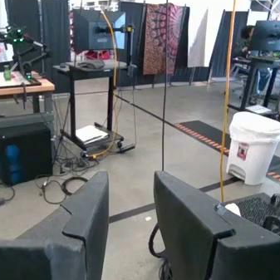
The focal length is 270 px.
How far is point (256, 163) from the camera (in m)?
2.47
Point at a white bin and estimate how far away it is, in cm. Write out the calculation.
Position in the image: (253, 144)
Edges: (235, 176), (262, 116)
Size in pixels = √((262 - 235)² + (176 - 116)²) = 66 px
Actual size ≈ 62.5 cm
Depth = focal length · actual size / size in pixels = 270 · 62.5 / 66 = 255.7 cm
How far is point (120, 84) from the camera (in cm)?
555.5
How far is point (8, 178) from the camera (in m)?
2.40
